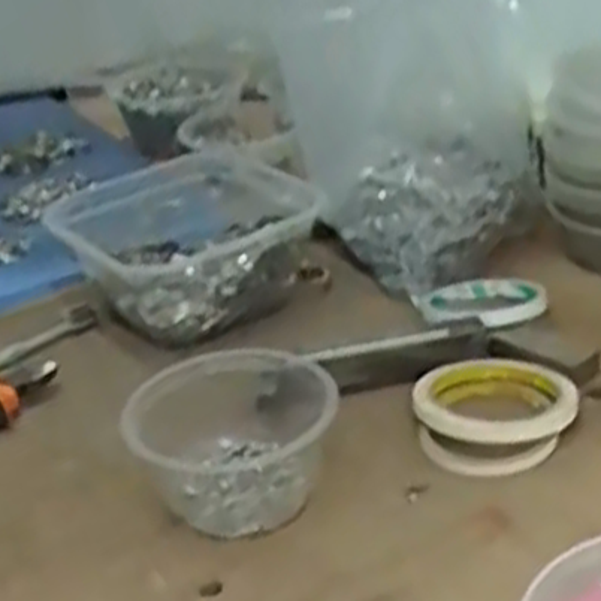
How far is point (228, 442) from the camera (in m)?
0.601
